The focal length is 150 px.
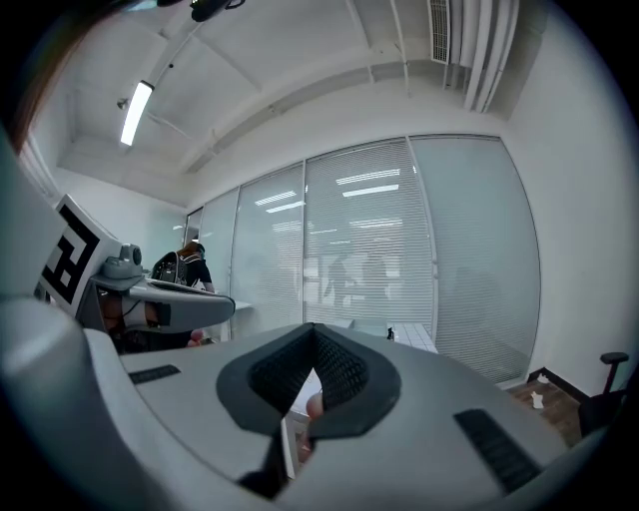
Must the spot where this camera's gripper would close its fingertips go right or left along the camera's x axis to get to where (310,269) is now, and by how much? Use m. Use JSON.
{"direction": "left", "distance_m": 0.070}

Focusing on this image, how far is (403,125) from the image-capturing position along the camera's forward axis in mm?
1126

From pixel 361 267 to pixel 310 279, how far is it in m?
0.466

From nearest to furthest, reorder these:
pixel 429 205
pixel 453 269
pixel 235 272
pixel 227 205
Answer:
1. pixel 453 269
2. pixel 429 205
3. pixel 235 272
4. pixel 227 205

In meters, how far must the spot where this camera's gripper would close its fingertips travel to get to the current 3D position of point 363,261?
1.111

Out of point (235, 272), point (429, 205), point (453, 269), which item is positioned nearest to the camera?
point (453, 269)

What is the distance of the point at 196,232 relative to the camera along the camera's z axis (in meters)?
2.373

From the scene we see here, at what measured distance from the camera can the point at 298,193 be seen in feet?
4.920

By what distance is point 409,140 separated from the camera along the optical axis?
108.8 centimetres

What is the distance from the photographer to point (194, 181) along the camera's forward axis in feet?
8.892

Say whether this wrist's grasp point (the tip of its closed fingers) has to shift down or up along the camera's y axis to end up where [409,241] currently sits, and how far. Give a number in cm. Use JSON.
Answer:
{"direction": "up", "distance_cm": 13.9}

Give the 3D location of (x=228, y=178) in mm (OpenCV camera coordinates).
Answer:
(-1436, -1183, 2057)

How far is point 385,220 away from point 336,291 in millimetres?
700

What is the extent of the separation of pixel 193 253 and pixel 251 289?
71.4 cm

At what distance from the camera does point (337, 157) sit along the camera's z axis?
1.373 metres

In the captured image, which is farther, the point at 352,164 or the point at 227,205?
the point at 227,205

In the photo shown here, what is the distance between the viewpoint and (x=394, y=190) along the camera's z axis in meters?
1.119

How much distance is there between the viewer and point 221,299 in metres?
0.128

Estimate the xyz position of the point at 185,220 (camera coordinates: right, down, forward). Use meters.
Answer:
(-2.888, -0.704, 2.618)

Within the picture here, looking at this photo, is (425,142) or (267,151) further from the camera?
(267,151)

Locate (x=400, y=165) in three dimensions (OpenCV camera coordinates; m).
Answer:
(0.714, -0.760, 1.114)

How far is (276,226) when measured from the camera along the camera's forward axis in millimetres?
1550

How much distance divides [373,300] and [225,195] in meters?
2.451

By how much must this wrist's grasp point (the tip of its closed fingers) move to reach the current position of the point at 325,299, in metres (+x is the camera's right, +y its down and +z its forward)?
(0.069, 0.348, 1.139)

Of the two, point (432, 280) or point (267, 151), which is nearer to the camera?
point (432, 280)

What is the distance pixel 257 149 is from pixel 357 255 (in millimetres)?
2070

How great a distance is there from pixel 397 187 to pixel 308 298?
1229 mm
